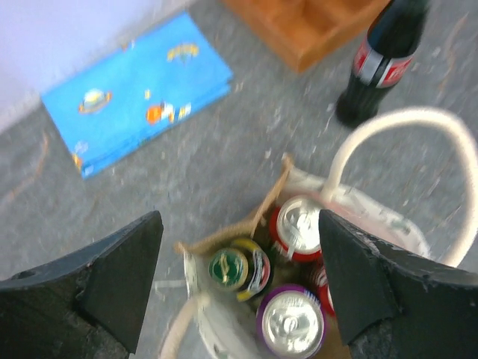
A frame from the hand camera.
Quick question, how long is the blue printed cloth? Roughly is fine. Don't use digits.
eleven inches
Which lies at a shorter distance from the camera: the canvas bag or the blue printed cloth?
the canvas bag
